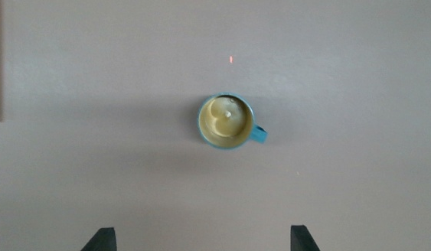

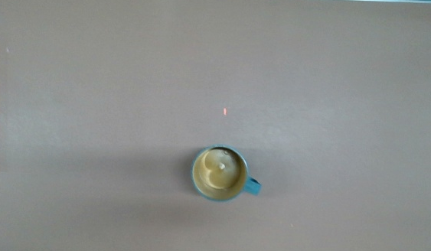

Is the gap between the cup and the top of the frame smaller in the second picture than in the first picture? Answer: no
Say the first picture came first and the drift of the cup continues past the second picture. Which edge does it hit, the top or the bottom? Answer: the bottom
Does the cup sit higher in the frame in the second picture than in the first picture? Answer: no
